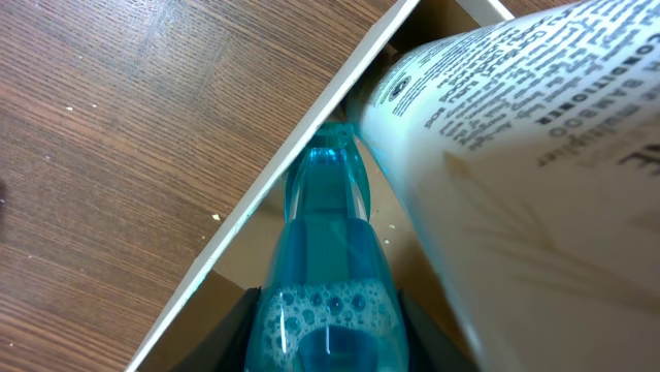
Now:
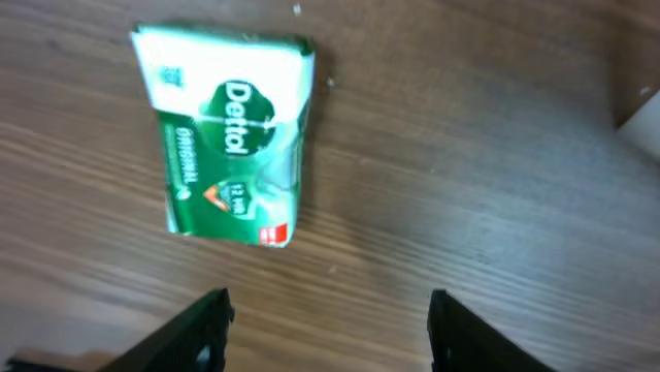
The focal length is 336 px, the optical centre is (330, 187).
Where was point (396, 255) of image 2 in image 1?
[64, 336]
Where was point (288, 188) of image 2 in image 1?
out of view
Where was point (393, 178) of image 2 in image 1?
[54, 271]
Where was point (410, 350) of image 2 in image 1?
out of view
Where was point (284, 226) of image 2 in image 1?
out of view
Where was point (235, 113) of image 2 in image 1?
out of view
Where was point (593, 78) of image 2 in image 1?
[171, 224]
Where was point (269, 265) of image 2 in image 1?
out of view
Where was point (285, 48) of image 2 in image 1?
out of view
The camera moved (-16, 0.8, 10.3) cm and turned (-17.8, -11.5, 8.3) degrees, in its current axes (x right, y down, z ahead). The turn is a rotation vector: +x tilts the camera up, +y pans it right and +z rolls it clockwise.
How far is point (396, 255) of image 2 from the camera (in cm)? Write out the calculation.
Match in image 1: (64, 336)
Lens distortion: small
Corrected for the turn = (64, 336) rotated by (17.8, 11.5, -8.3) degrees = (189, 238)
Disparity in x = 189 − 396 = -207 px
Pixels from centre = 189 − 330 = -141 px
Depth = (focal length × move right − pixels from centre × move ahead) ÷ disparity = (336 × (-16) − (-141) × 10.3) ÷ (-207) = (-5376 − (-1452.3)) ÷ (-207) = -3923.7 ÷ (-207) = 19.0 cm
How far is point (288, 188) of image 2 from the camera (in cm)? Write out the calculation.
Match in image 1: out of view, so can't triangulate
Estimated depth ≈ 13.7 cm
